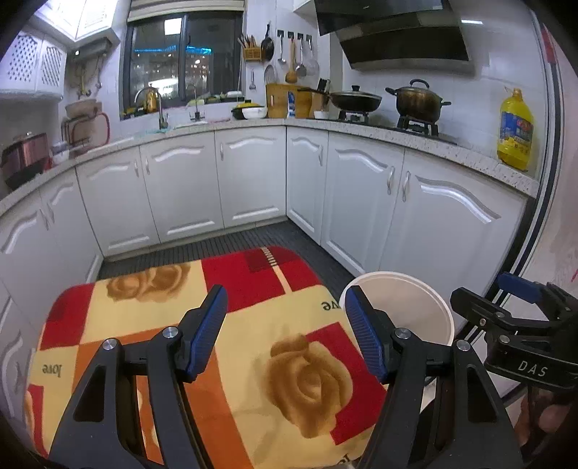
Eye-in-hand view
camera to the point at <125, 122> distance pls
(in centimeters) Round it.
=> 122 centimeters
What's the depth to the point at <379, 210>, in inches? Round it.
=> 32 inches
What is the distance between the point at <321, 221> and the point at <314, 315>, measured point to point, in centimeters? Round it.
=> 95 centimeters
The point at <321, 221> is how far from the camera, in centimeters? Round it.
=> 123 centimeters
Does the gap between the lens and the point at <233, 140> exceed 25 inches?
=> Yes
